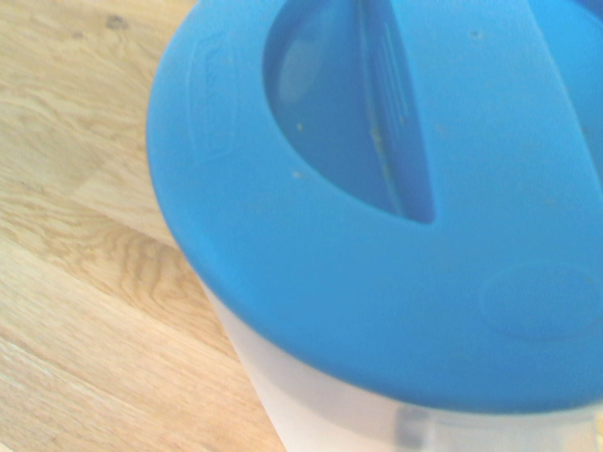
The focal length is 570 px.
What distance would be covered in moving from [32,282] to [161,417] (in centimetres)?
14.6

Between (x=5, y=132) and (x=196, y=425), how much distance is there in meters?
0.33

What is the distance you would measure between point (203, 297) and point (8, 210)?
181mm

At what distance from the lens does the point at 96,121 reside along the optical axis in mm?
531

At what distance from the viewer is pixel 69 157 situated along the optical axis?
0.50 meters

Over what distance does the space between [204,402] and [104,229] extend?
169mm

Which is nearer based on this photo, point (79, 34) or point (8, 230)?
point (8, 230)

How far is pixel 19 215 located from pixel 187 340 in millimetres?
182

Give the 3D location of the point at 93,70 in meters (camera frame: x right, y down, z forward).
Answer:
(-0.210, -0.152, 0.578)

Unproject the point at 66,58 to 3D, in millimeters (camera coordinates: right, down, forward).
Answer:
(-241, -165, 587)

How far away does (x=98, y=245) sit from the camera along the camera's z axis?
0.44 meters

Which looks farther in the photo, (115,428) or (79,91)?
(79,91)

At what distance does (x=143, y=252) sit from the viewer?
43.7cm

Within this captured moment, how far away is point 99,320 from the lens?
39.9cm

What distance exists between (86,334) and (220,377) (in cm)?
9.9

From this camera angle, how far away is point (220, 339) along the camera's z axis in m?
0.39

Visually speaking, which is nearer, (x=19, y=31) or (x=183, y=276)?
(x=183, y=276)

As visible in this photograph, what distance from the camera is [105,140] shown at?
0.52 metres

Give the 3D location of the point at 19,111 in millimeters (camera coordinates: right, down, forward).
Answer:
(-262, -101, 534)

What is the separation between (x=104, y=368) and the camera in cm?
37.5

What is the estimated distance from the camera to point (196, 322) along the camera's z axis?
398 mm
